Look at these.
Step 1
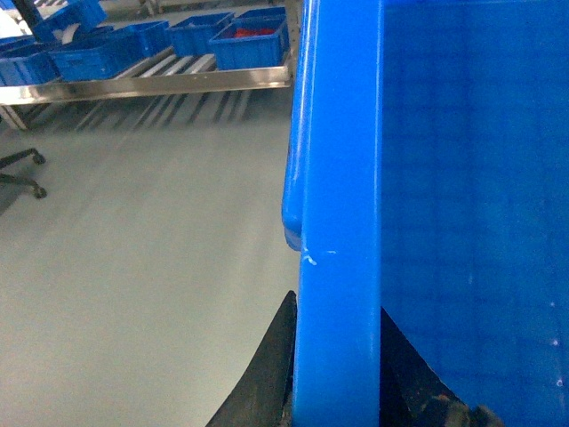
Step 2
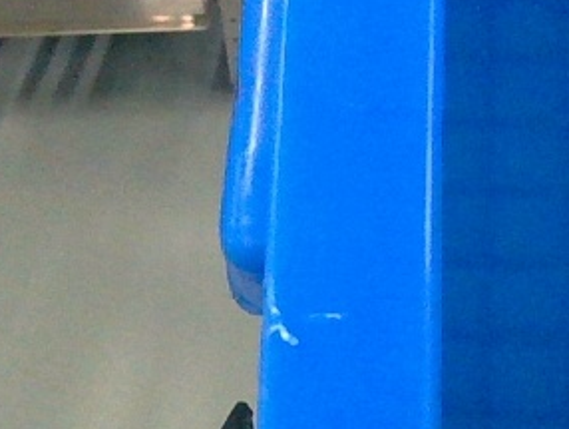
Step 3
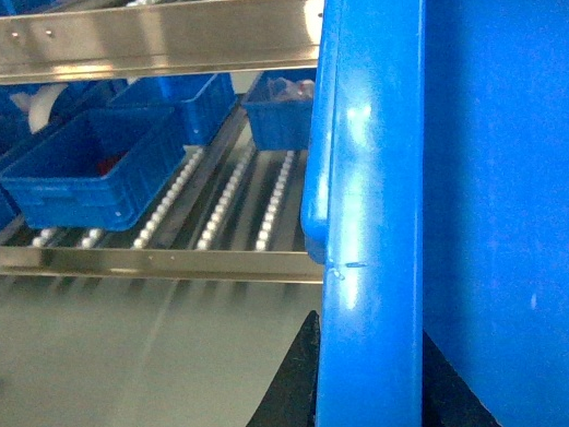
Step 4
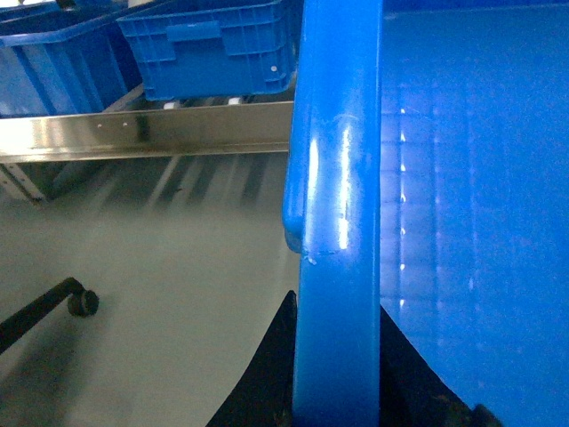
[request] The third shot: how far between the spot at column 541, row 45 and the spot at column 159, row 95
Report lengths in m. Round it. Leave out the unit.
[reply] 1.63
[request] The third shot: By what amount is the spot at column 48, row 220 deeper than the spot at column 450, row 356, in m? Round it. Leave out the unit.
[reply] 1.02
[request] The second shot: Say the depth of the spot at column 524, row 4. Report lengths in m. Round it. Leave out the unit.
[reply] 0.25
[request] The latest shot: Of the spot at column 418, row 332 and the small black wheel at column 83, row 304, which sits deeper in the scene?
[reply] small black wheel at column 83, row 304
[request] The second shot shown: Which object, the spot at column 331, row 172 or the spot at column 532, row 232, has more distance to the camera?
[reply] spot at column 532, row 232
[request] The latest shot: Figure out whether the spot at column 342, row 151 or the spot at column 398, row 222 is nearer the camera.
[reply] spot at column 342, row 151
